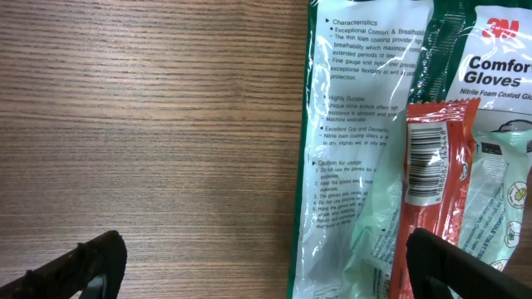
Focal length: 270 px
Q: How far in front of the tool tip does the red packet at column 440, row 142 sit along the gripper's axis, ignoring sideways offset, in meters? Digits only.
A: 0.021
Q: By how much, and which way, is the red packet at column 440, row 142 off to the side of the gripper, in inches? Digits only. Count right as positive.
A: 2.6
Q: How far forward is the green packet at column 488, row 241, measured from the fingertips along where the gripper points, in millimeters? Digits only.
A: 25
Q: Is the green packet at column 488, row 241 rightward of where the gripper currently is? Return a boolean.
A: true
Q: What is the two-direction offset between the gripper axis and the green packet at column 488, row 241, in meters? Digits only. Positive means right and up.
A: 0.107, -0.023
